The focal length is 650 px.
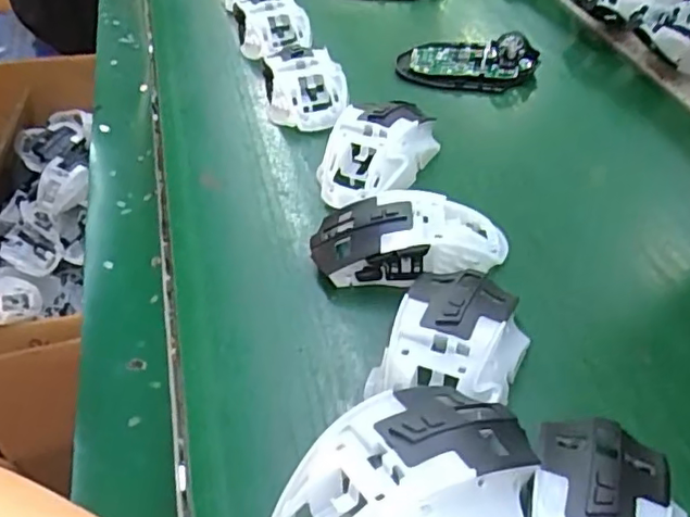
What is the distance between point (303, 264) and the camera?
1.357 feet

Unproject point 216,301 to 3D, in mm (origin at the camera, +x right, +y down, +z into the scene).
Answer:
(-79, 26, 400)

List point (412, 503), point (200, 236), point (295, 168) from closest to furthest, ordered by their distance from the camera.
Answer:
1. point (412, 503)
2. point (200, 236)
3. point (295, 168)

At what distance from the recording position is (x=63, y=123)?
99.1 centimetres

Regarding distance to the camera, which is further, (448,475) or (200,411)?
(200,411)

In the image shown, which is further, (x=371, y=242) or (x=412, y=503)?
(x=371, y=242)

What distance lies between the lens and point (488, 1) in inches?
26.78

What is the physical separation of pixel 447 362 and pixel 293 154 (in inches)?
9.79

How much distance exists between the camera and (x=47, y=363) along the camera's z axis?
83.9 cm

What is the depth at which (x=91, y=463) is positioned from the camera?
0.323 m

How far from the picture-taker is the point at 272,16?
60.4cm

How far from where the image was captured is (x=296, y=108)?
51.2 centimetres

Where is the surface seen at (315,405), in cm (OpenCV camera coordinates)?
(-1.5, 7.6, 33.5)

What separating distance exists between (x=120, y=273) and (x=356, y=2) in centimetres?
41.7

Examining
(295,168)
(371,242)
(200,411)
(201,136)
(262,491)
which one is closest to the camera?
(262,491)

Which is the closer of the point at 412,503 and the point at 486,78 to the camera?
the point at 412,503

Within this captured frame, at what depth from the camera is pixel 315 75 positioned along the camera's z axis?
526mm

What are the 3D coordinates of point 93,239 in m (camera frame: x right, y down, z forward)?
(-0.173, -0.013, 0.448)

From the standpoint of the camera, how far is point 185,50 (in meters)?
0.638

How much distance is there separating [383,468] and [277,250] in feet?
0.683

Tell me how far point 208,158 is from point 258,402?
0.753ft

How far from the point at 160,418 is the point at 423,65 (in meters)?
0.368

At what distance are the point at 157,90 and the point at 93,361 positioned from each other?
0.302m
